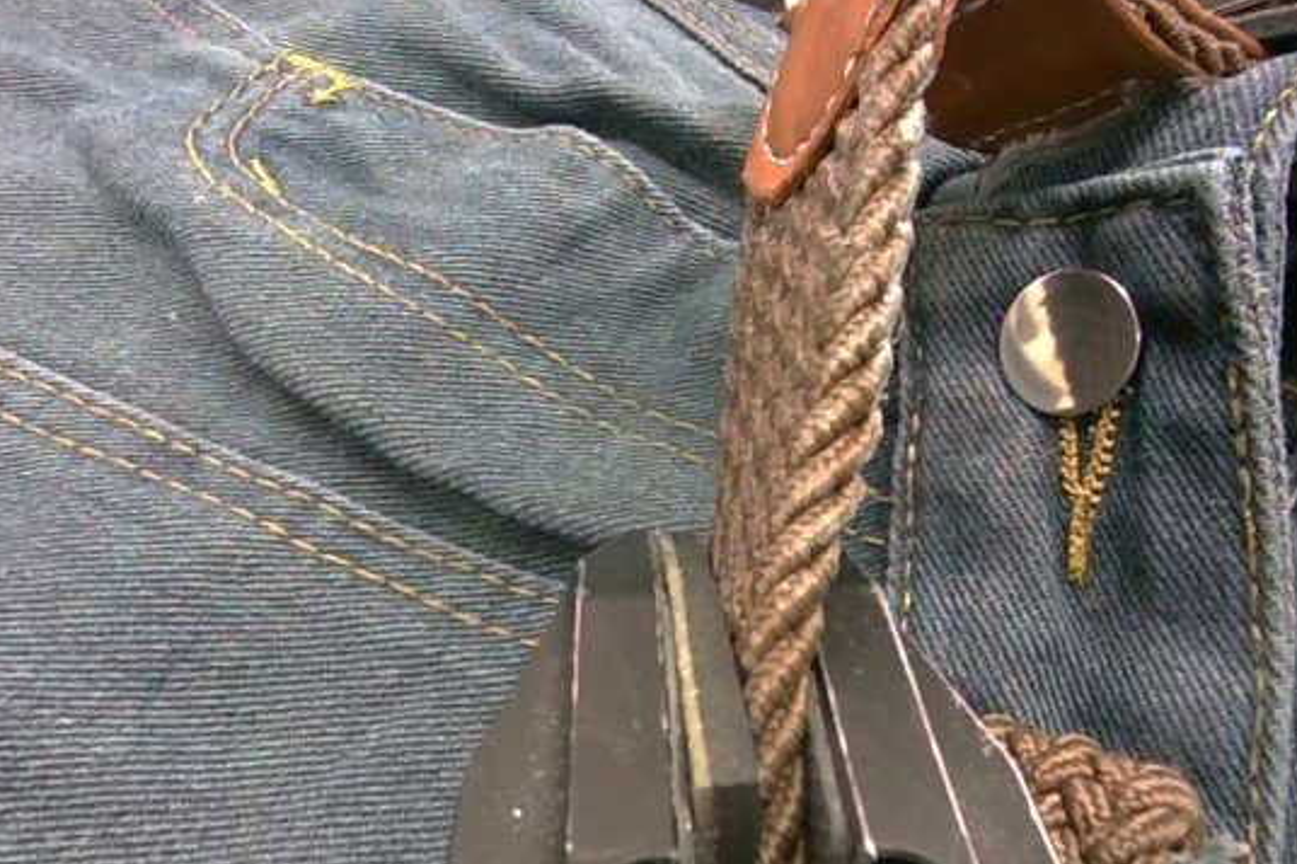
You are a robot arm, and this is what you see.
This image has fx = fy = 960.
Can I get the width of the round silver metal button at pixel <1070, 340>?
1.4 centimeters.
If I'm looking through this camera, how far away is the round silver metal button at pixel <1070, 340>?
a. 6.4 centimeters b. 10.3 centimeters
b.
